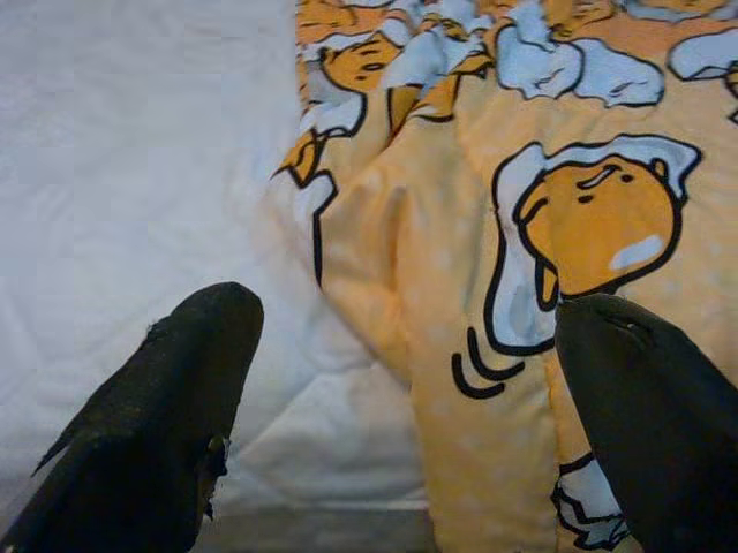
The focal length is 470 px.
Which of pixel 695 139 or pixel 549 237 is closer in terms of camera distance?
pixel 549 237

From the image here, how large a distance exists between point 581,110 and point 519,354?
0.275 m

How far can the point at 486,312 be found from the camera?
27.9cm

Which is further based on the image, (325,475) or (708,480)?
(325,475)

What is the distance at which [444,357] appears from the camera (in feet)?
0.885

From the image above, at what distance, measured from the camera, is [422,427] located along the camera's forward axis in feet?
0.937

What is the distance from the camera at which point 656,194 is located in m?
0.347

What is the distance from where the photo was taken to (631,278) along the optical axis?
305 mm

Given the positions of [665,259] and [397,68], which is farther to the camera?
[397,68]

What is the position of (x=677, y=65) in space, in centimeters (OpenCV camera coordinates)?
(31.4, -22.1, 48.3)

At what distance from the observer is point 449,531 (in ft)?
1.040

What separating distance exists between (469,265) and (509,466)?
12.0 centimetres

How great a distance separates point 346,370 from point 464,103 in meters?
0.276

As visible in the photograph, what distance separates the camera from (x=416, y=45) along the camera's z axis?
51.1 centimetres

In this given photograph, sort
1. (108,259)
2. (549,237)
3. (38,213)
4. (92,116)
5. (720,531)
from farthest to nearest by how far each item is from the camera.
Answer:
(92,116) → (38,213) → (108,259) → (549,237) → (720,531)

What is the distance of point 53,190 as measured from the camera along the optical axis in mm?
462

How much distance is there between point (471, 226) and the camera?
1.009 feet

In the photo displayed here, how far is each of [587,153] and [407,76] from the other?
187mm

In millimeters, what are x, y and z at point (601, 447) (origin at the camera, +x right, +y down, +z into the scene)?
(41, 30, 84)

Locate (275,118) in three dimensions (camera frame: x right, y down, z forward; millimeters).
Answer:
(-105, -176, 514)

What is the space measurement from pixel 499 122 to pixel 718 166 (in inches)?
6.79

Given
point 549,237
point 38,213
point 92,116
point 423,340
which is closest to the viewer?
point 423,340

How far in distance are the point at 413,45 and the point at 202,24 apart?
441 mm
